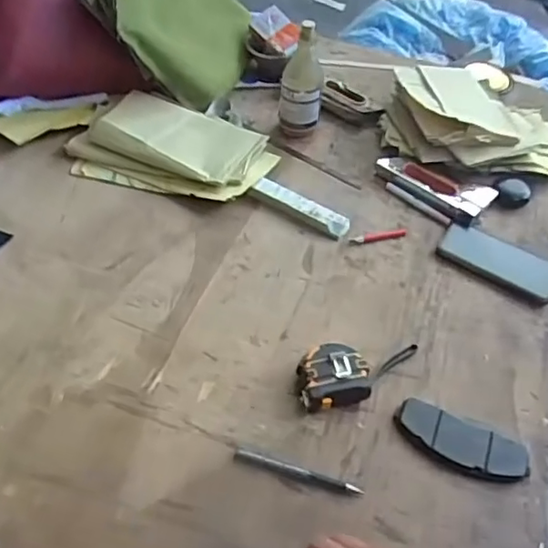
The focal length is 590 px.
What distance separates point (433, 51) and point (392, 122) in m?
0.45

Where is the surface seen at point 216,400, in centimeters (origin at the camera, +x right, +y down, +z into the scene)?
(-6.5, 14.3, 67.1)

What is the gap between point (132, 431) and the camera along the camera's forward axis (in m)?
0.64

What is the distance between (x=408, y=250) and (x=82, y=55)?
2.025 feet

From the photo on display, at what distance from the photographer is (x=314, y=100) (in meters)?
0.97

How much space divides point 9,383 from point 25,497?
0.14 m

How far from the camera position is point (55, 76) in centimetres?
100.2

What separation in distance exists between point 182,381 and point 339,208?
376 mm

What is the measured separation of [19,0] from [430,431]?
0.88 m

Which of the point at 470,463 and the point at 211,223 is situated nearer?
the point at 470,463

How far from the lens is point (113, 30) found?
3.077 feet

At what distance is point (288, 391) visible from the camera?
2.256 feet

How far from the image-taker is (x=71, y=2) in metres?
0.91

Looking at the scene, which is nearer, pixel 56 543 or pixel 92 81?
pixel 56 543

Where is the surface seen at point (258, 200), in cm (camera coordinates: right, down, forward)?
(-2.4, -11.2, 89.6)

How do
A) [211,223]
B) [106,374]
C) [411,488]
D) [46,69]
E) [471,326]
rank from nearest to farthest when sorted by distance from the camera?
[411,488] → [106,374] → [471,326] → [211,223] → [46,69]

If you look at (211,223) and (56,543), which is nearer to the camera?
(56,543)

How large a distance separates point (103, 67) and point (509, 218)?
70.7cm

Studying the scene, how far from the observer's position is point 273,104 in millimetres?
1095

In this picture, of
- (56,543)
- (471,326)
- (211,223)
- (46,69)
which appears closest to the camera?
(56,543)

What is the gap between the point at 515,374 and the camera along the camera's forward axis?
0.71m

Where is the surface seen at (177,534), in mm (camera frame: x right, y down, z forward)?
(-93, 249, 575)

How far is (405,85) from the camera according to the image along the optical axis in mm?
1018
